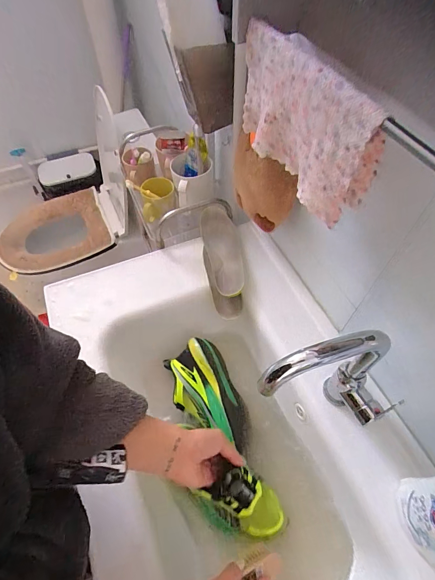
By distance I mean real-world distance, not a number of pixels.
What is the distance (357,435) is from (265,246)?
1.207ft

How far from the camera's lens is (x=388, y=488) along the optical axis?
46.5 centimetres

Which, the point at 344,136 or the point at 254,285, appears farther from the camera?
the point at 254,285

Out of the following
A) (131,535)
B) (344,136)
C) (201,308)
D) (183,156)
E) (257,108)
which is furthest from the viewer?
(183,156)

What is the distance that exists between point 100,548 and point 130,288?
404mm

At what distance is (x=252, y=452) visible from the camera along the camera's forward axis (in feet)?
1.871

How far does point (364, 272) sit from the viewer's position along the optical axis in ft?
1.807

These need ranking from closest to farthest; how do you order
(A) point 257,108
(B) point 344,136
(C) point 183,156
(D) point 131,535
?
1. (B) point 344,136
2. (A) point 257,108
3. (D) point 131,535
4. (C) point 183,156

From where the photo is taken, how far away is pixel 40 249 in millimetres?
1172

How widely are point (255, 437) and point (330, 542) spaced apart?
17.6cm

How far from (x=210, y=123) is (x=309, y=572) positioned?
32.68 inches

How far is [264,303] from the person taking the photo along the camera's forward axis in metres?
0.654

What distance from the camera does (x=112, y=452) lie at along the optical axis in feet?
1.113

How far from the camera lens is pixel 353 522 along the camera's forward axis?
47.3 centimetres

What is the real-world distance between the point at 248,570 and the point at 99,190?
50.80 inches

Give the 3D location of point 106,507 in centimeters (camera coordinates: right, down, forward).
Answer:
(-15.8, 30.7, 46.3)

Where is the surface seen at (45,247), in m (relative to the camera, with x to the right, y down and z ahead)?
(-0.621, -0.154, 1.178)

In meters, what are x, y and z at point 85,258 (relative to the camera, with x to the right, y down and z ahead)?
(-0.473, -0.111, 1.168)

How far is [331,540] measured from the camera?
0.477 meters

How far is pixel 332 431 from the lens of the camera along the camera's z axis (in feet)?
1.705

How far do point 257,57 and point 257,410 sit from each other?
1.756ft

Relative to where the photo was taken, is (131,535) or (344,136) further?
(131,535)

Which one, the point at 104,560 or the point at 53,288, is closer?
the point at 104,560
